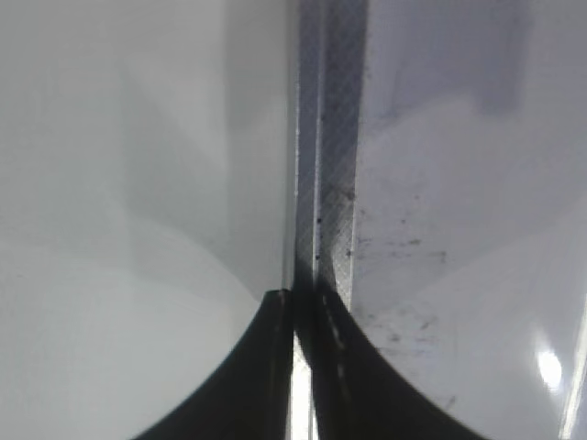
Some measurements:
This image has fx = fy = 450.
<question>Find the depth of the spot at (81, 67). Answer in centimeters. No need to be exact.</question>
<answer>11</answer>
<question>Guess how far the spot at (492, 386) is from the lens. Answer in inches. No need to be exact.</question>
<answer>5</answer>
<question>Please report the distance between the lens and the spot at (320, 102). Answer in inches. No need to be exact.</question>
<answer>4</answer>
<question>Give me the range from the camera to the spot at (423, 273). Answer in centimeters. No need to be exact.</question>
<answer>13</answer>
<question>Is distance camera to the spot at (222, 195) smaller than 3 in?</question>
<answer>nope</answer>
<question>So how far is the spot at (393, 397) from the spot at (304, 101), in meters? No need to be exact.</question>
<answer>0.07</answer>
